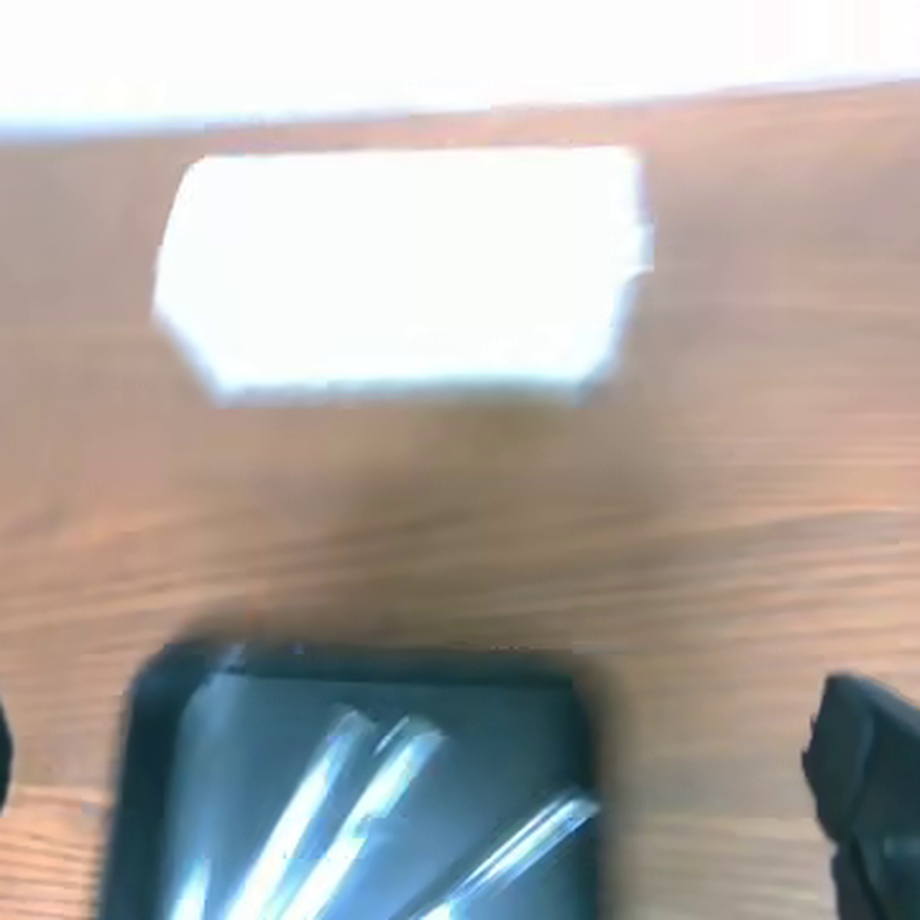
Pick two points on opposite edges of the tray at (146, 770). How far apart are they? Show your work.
True size ~ 19.9 cm
Opposite edges: (118, 779), (599, 779)
Size in the image = 599 - 118 = 481 px
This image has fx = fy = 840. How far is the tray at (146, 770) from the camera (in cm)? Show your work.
Depth = focal length * true size / size in the image = 840 * 19.9 / 481 = 34.8 cm
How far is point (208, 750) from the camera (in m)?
0.35
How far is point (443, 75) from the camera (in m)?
0.46
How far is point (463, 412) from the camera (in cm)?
40.5
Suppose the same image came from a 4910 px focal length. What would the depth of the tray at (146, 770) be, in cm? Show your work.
Depth = focal length * true size / size in the image = 4910 * 19.9 / 481 = 203.1 cm
